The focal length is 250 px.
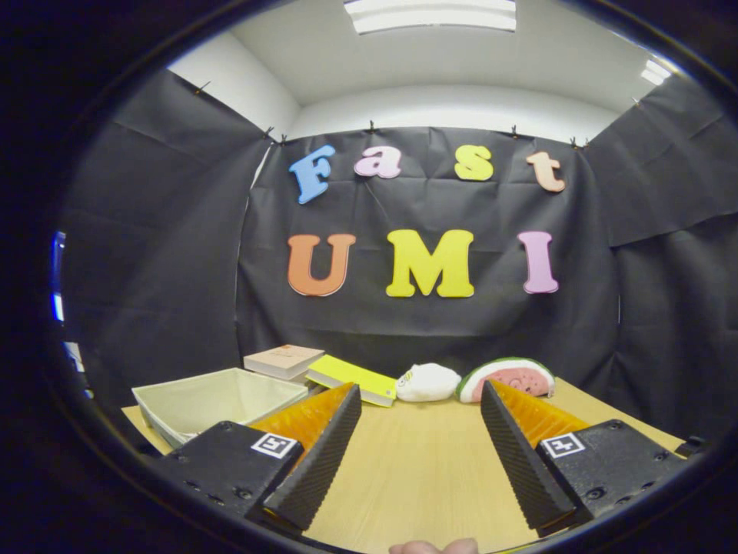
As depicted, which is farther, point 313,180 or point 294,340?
point 313,180

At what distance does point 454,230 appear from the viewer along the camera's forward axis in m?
1.00

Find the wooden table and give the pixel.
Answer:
[417, 469]

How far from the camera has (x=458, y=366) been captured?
0.89m

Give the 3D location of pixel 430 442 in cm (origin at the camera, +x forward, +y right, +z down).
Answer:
(38.1, 9.9, 38.2)

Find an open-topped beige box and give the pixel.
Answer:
(213, 400)

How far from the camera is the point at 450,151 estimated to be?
105.6cm

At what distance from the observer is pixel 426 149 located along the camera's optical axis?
109.0 centimetres

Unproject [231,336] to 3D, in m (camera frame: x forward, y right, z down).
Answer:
(1.062, -0.708, 0.322)

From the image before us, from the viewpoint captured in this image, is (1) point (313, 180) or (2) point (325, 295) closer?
(2) point (325, 295)

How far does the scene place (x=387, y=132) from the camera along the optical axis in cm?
118.4

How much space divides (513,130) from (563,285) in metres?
1.02

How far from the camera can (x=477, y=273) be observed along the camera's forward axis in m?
0.94

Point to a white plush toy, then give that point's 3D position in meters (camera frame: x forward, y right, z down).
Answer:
(427, 382), at (0.617, 0.150, 0.338)

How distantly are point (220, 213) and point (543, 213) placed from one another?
5.162 ft

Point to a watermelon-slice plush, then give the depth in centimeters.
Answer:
[507, 378], 55.4 centimeters

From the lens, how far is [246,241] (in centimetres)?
118.3

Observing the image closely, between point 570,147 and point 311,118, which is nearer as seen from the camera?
point 570,147

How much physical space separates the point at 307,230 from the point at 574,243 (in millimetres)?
1276

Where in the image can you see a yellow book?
(353, 379)

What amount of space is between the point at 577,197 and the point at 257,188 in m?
1.71

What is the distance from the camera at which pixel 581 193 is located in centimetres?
82.1

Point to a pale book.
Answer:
(284, 360)
